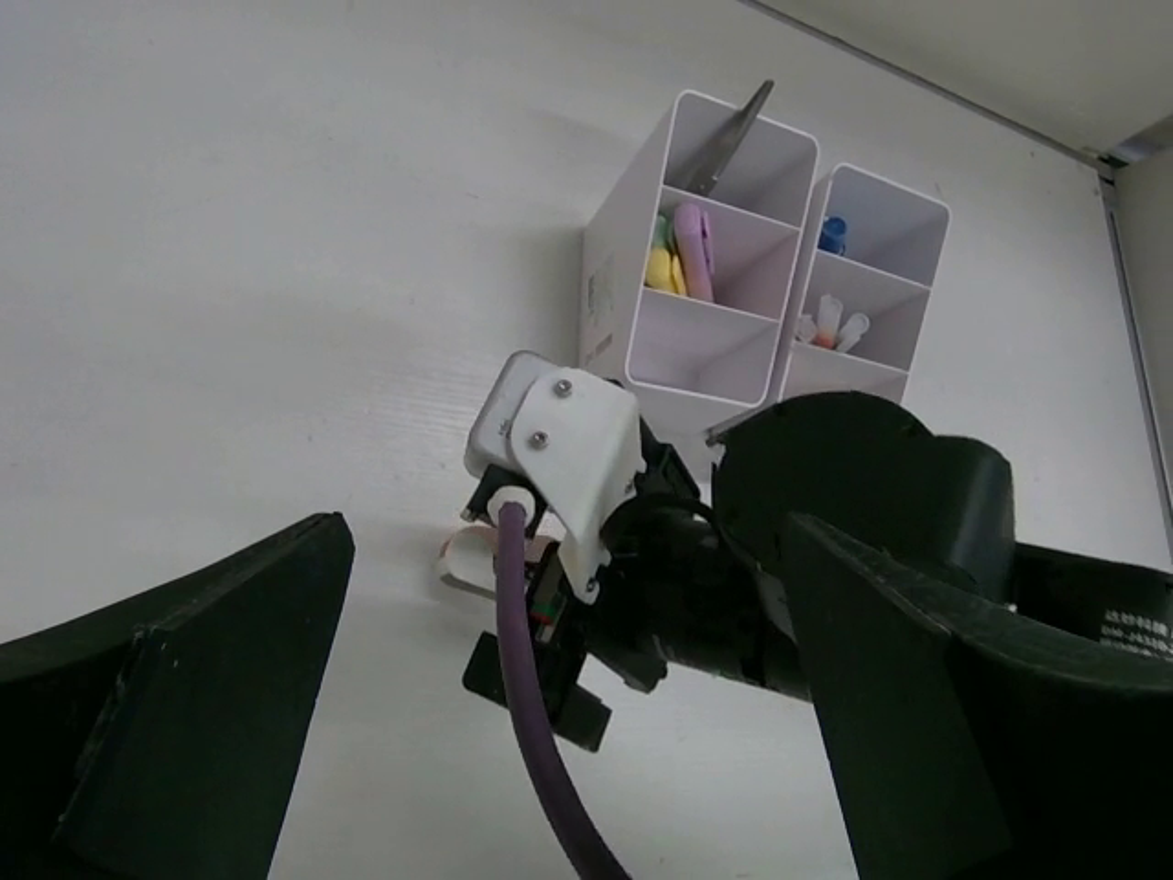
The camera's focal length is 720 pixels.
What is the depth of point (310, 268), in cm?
40.9
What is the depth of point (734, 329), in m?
0.431
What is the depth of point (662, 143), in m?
0.385
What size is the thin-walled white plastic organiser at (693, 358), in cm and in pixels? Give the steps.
Actual size: about 19.3 cm
Edges: (663, 430), (716, 101)
Size in the image = sqrt((716 - 663)^2 + (430 - 101)^2) = 333 px
